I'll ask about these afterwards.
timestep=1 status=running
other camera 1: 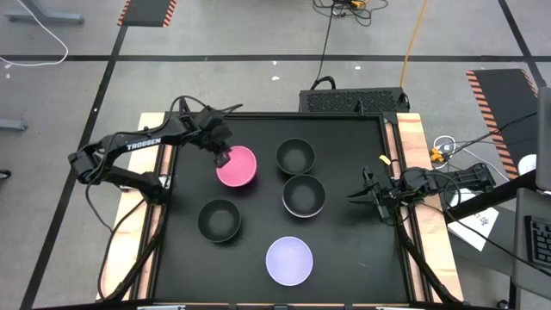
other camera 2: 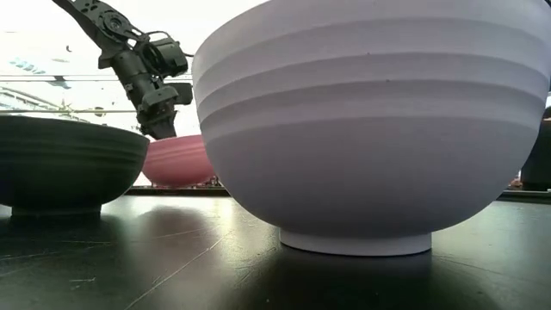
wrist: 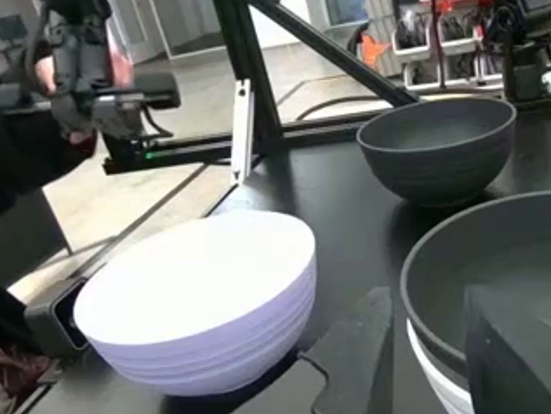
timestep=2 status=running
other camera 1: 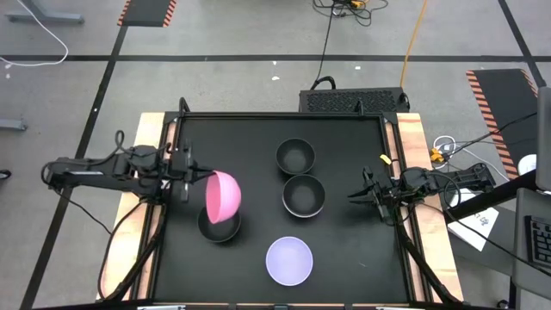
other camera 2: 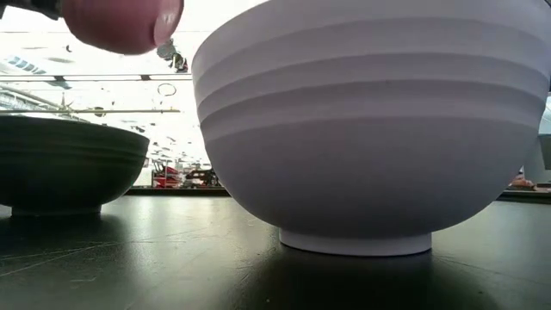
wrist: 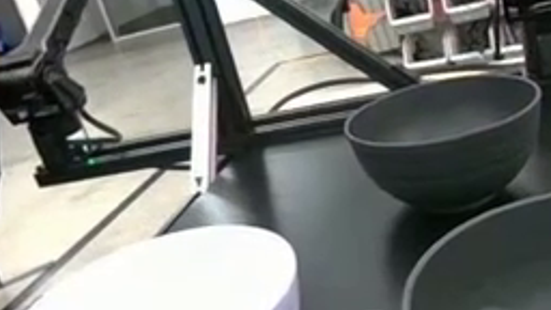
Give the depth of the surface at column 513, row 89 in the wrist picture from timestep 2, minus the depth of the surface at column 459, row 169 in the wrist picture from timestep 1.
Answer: 7.2 centimeters.
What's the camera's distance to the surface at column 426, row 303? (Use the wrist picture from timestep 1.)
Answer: Approx. 27.3 centimeters.
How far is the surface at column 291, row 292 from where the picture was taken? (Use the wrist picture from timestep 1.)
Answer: Approx. 32.7 centimeters.
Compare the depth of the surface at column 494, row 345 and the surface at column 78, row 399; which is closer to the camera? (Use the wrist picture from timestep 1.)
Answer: The surface at column 494, row 345.
